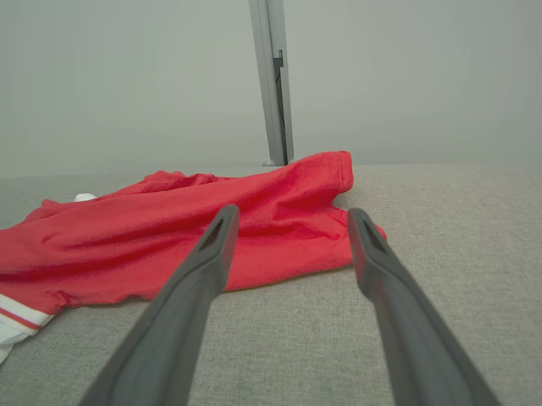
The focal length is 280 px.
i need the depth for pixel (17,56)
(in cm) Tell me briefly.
It's roughly 69.4cm from the lens.
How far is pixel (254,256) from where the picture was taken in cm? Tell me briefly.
Roughly 23.8cm from the viewpoint.
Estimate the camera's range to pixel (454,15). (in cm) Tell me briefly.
That's 47.4cm.
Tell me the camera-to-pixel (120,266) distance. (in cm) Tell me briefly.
Depth: 24.9cm.
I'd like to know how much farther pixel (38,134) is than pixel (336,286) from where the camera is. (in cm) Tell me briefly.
Close to 60.3cm.
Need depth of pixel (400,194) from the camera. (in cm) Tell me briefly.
Roughly 30.7cm.
